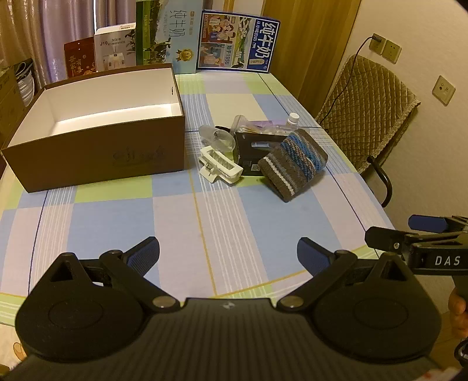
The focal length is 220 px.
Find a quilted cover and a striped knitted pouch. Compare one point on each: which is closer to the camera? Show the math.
Quilted cover: at (369, 118), depth ≈ 76.1 cm
Striped knitted pouch: at (294, 161), depth ≈ 36.7 cm
Comparison: 36.7 < 76.1
Answer: striped knitted pouch
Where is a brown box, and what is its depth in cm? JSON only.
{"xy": [111, 124], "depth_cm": 27.1}
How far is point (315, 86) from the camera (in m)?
1.00
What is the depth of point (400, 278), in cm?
6.3
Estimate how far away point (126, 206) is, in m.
0.32
